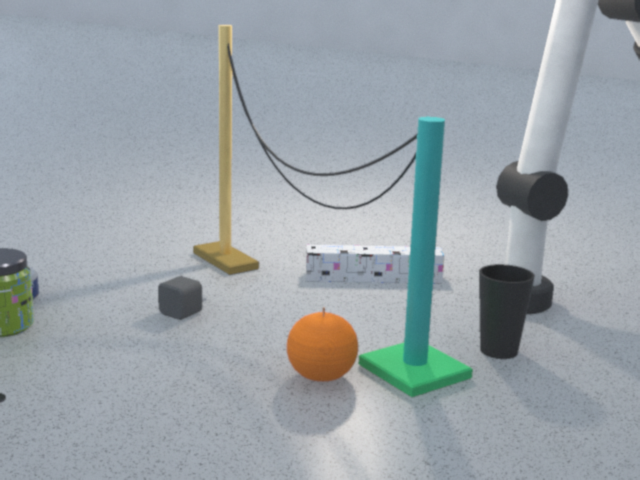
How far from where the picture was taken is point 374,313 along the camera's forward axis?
4.095 feet

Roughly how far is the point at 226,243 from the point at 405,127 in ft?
3.955

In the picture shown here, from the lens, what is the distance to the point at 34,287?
124.7 centimetres

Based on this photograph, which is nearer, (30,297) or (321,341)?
(321,341)

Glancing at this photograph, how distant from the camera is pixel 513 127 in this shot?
2561 mm

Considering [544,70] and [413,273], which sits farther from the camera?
[544,70]

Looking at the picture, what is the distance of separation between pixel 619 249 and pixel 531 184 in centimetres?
42.0

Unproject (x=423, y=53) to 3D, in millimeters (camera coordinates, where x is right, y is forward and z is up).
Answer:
(452, 4044, 814)

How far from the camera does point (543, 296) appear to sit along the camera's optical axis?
1256 mm

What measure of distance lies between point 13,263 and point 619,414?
721 mm

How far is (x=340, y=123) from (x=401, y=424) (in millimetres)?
1656

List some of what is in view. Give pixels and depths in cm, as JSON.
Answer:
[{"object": "box", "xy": [363, 264], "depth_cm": 135.1}]

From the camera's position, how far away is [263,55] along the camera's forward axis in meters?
3.956

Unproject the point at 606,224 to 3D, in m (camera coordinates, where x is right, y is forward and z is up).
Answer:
(0.521, 1.686, 0.028)

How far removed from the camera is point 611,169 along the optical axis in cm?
210.9

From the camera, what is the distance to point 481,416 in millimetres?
985

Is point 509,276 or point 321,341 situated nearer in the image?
point 321,341

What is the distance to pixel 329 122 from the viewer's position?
2547 mm
